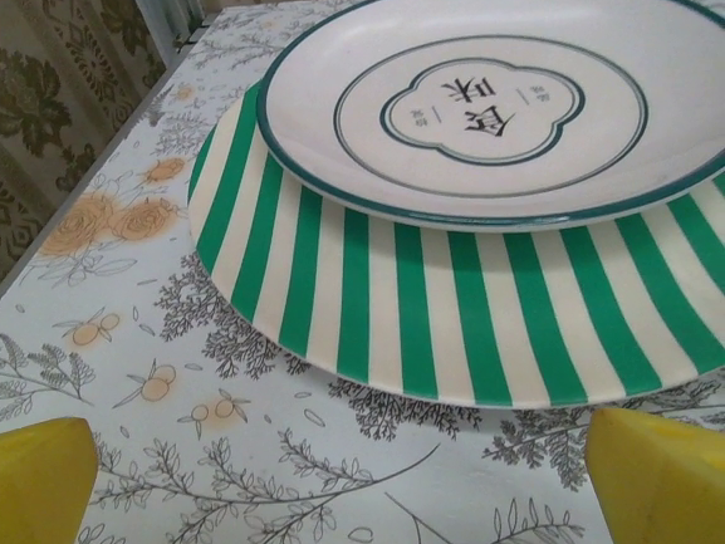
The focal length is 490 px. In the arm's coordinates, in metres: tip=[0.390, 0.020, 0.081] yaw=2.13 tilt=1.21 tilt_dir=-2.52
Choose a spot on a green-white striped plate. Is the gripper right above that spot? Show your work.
Green-white striped plate: pixel (606, 310)
Going straight down, the gripper lands at: (372, 529)
Error right in the image ≈ 0.078 m
Error up in the image ≈ 0.051 m
Image right, in the arm's axes = (cos(yaw), sin(yaw)) = (cos(2.13), sin(2.13)) = (-0.531, 0.848)
Image up, in the arm's axes = (-sin(yaw), cos(yaw)) = (-0.848, -0.531)
Move = error right × image right + error up × image up = 0.078 × (-0.531, 0.848) + 0.051 × (-0.848, -0.531) = (-0.085, 0.039) m
Target = tip + move = (0.390, 0.020) + (-0.085, 0.039) = (0.305, 0.059) m
Distance to move = √((-0.085)² + 0.039²) = 0.094 m
Lined up (within 0.02 m)? 0.094 ≥ 0.02, so no
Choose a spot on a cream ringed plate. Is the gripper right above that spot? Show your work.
Cream ringed plate: pixel (500, 103)
Going straight down, the gripper lands at: (372, 529)
Error right in the image ≈ 0.072 m
Error up in the image ≈ 0.162 m
Image right, in the arm's axes = (cos(yaw), sin(yaw)) = (cos(2.13), sin(2.13)) = (-0.531, 0.848)
Image up, in the arm's axes = (-sin(yaw), cos(yaw)) = (-0.848, -0.531)
Move = error right × image right + error up × image up = 0.072 × (-0.531, 0.848) + 0.162 × (-0.848, -0.531) = (-0.176, -0.025) m
Target = tip + move = (0.390, 0.020) + (-0.176, -0.025) = (0.214, -0.005) m
Distance to move = √((-0.176)² + (-0.025)²) = 0.178 m
Lined up (within 0.02 m)? 0.178 ≥ 0.02, so no
